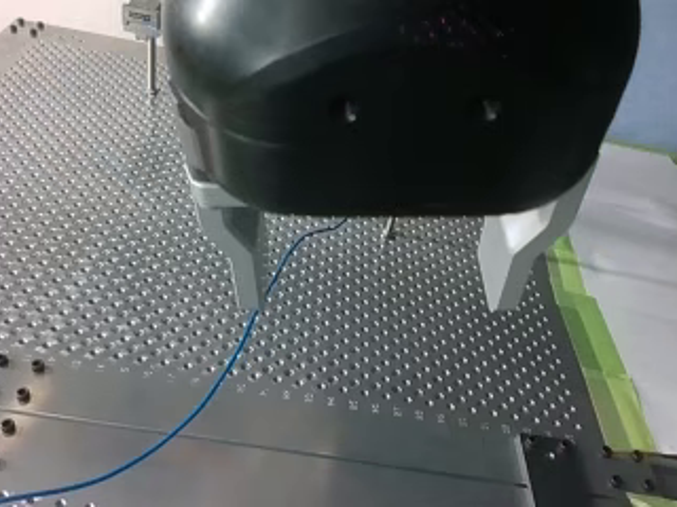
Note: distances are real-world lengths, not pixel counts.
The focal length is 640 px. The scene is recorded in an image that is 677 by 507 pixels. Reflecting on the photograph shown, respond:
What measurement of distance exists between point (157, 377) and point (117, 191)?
0.28 m

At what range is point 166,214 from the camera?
0.72 metres

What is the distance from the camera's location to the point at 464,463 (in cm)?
53.9

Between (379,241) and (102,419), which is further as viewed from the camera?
(379,241)

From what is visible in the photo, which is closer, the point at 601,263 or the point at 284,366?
the point at 284,366

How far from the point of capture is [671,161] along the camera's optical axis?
1.10m

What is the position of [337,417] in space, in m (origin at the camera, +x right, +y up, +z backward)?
(-0.001, -0.141, -0.550)

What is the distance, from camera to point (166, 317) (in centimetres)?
59.8

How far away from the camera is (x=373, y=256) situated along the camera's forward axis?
0.73m

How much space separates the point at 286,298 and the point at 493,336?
21.8 centimetres

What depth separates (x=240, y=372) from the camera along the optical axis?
1.855 ft

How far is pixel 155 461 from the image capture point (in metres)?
0.48

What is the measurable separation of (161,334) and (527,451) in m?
0.34

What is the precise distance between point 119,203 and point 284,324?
246 mm

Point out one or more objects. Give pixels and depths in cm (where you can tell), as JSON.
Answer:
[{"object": "cable", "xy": [227, 366]}, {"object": "table", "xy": [30, 212], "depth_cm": 67.5}, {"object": "clip post", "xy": [147, 32], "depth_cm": 82.5}, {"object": "short post", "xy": [390, 224]}]

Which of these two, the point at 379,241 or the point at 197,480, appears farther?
the point at 379,241

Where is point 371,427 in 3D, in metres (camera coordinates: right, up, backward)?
(0.028, -0.150, -0.548)

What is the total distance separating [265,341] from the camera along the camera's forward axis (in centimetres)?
60.1
